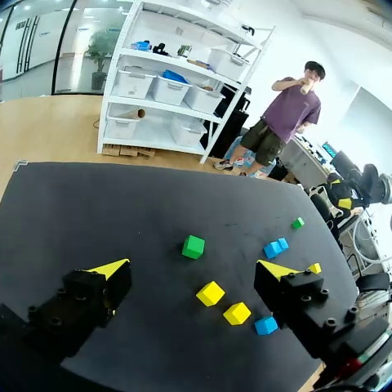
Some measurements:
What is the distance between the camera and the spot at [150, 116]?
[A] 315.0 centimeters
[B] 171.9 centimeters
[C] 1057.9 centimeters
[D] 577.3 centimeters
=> [B] 171.9 centimeters
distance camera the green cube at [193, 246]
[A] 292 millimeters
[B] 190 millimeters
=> [A] 292 millimeters
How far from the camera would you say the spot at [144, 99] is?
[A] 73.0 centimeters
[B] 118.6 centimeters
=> [B] 118.6 centimeters
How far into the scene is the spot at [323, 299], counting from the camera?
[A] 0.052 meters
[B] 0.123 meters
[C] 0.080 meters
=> [A] 0.052 meters
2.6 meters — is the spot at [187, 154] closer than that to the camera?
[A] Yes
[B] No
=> [A] Yes
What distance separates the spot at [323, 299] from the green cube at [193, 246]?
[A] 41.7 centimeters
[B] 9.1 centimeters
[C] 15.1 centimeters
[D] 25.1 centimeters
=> [D] 25.1 centimeters
